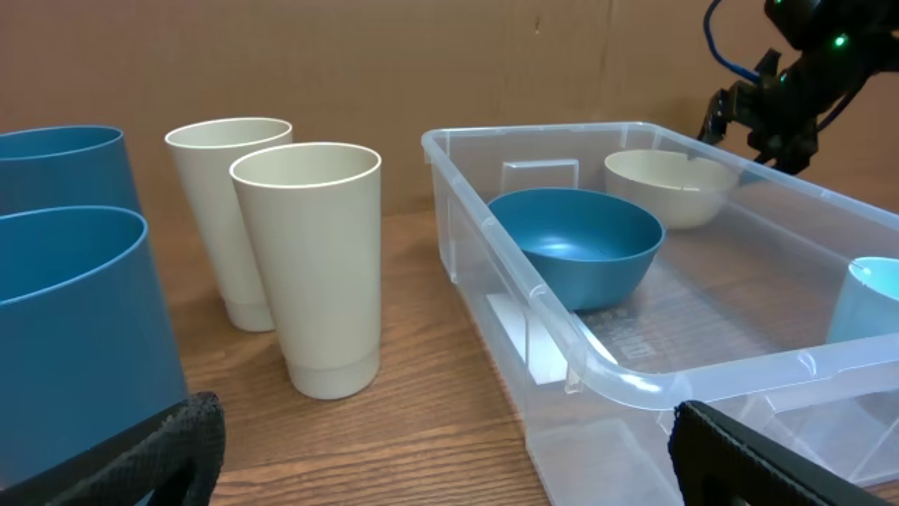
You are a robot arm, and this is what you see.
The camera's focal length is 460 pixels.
TCP to the blue bowl located at (587, 238) along tool axis: 380 mm
left or right the blue bowl located at (587, 238): right
